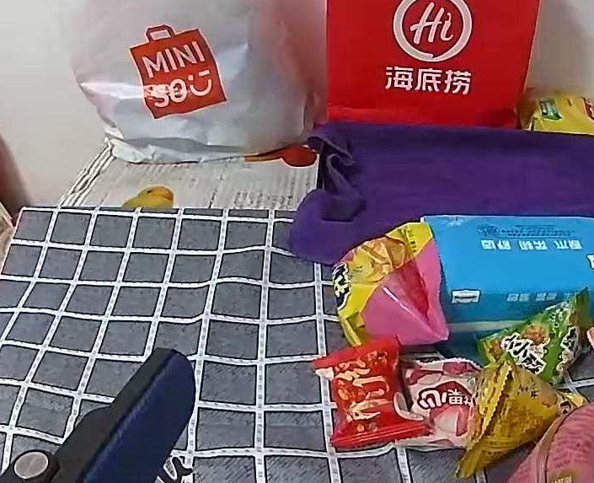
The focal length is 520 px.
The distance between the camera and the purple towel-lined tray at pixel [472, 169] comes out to 54 cm.
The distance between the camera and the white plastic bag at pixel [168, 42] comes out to 50 cm.
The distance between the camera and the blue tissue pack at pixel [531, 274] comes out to 33 cm.
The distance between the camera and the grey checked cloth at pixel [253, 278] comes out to 42 cm.
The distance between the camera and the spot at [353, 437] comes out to 29 cm.
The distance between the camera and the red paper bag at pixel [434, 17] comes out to 50 cm.
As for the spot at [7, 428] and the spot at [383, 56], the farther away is the spot at [383, 56].
